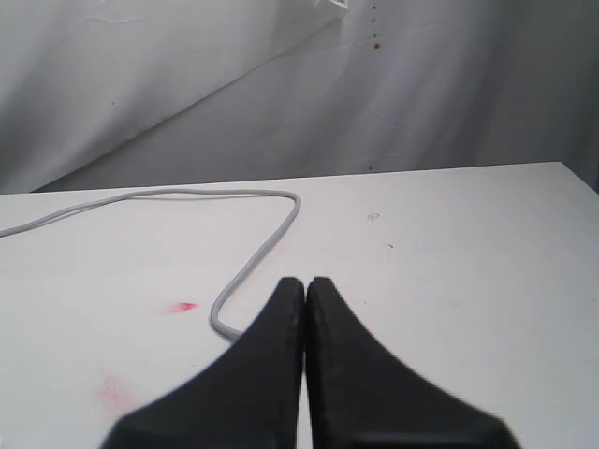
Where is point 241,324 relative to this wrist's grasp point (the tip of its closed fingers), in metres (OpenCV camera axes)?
(-0.051, 0.069, 0.281)

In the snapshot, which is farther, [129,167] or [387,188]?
[129,167]

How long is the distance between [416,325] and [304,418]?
123mm

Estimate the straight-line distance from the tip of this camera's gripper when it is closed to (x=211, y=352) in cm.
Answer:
27.7

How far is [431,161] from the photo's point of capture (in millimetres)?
915

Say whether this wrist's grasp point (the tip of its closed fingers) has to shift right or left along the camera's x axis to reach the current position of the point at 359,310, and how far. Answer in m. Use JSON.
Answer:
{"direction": "right", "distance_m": 0.052}

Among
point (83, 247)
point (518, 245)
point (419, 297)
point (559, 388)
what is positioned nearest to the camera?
point (559, 388)

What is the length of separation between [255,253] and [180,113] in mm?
490

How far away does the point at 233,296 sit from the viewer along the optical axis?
434 mm

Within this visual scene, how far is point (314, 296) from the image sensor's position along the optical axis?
0.340 feet

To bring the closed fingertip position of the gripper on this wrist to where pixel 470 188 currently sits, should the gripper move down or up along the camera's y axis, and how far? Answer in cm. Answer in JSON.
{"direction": "up", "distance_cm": 5.5}

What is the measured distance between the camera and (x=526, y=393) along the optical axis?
0.32 metres

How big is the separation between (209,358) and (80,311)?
0.15m

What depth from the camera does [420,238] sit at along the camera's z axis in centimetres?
49.6

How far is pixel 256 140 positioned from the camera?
0.91 meters

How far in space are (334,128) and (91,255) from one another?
1.711ft

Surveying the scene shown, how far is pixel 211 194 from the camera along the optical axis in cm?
63.7

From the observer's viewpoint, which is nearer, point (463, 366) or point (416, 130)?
point (463, 366)

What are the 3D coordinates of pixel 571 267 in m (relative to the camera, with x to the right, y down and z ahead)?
(0.253, 0.058, 0.431)

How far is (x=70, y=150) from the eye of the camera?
3.030 feet

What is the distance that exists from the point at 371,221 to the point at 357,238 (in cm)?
4.0

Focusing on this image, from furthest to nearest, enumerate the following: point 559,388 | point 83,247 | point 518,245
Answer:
point 83,247 > point 518,245 > point 559,388

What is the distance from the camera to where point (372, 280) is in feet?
1.44

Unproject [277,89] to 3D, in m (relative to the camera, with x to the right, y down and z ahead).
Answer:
(-0.039, -0.217, 0.862)

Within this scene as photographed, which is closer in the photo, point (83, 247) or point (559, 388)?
point (559, 388)

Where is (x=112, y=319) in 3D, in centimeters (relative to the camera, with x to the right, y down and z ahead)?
(-16.9, 10.4, 42.3)

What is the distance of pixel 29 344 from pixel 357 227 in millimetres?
339
